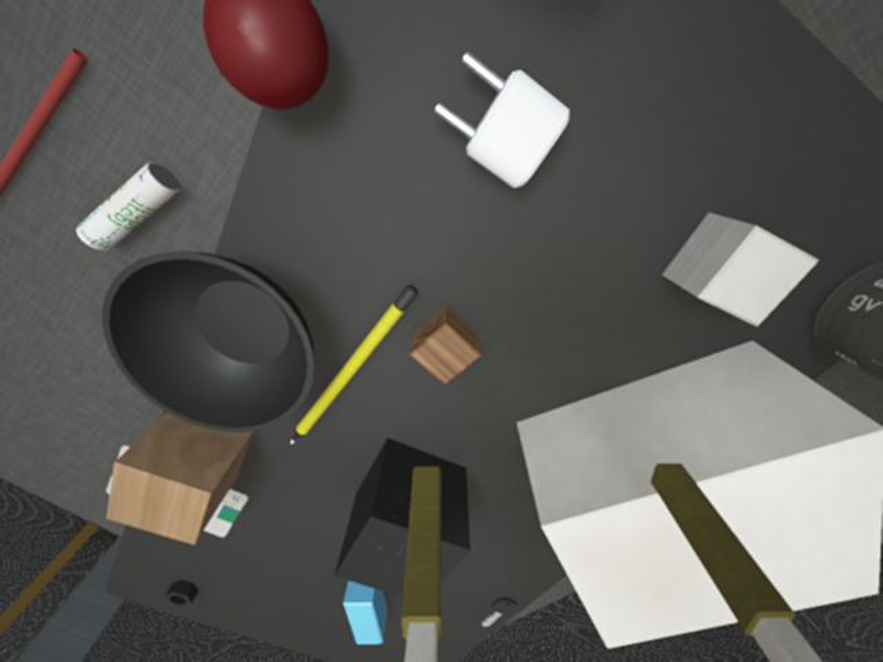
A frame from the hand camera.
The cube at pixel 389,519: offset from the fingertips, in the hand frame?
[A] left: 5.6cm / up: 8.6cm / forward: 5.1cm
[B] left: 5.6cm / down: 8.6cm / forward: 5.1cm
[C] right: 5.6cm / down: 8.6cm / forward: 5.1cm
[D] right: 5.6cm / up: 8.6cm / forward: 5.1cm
B
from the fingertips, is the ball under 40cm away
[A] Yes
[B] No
A
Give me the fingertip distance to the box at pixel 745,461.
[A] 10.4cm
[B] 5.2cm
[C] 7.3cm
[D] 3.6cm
A
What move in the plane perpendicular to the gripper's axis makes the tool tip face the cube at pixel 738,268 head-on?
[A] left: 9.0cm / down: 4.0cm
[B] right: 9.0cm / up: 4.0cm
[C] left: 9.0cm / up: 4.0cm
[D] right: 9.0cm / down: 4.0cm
B
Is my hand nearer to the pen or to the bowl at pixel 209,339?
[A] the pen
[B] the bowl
A
